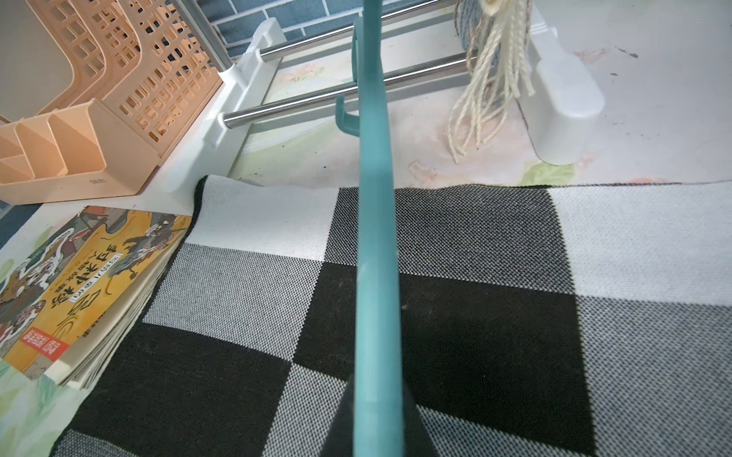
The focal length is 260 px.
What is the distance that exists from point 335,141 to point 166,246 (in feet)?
0.70

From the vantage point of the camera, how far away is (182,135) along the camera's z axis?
1.344 feet

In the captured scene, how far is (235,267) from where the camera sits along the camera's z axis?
0.23m

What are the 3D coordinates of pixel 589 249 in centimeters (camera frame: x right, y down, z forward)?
(14.3, 0.7, 16.7)

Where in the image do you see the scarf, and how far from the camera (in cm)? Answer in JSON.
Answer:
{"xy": [495, 258], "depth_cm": 18.1}

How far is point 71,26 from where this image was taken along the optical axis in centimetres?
40.4

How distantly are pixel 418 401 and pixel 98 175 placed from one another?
0.45 meters

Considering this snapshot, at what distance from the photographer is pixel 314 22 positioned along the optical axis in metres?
0.51

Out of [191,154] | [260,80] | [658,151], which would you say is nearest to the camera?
[658,151]

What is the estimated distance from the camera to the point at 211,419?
0.17 meters

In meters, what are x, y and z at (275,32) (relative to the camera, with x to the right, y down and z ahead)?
(-0.168, -0.340, 0.457)

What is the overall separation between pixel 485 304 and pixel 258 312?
0.541 ft

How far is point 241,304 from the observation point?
0.21m

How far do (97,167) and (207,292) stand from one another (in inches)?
12.37

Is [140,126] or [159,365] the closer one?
[159,365]

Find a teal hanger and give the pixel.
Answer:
[374, 237]

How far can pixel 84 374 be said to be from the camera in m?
0.21

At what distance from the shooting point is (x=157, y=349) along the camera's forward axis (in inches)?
8.14

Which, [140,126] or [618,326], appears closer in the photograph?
[618,326]
